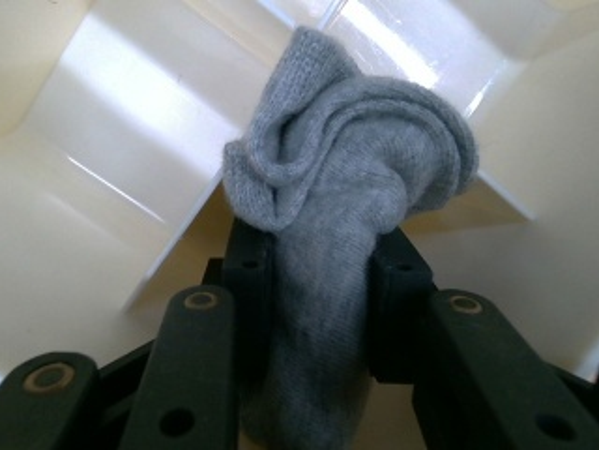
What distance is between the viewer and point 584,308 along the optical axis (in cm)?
6.6

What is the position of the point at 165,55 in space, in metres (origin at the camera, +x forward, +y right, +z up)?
(0.116, -0.039, 0.049)

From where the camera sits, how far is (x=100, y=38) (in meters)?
0.113

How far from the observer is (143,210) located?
0.124 m

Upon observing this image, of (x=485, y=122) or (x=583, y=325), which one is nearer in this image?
(x=583, y=325)

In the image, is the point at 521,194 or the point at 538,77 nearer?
the point at 521,194

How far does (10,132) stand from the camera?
0.112m

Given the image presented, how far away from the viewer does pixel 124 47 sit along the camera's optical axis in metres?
0.114

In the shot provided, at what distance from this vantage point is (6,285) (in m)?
0.068

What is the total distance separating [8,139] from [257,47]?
0.251 ft

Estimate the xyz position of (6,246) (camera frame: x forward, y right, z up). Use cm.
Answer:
(7.6, -5.8, -0.4)

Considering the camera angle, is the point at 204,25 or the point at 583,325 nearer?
the point at 583,325

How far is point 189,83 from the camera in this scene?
0.118m

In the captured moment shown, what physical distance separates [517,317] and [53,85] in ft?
0.423

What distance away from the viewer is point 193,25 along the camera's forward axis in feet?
0.377

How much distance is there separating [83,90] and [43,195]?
0.034 meters

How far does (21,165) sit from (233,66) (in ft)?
0.213

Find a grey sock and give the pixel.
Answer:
(347, 158)
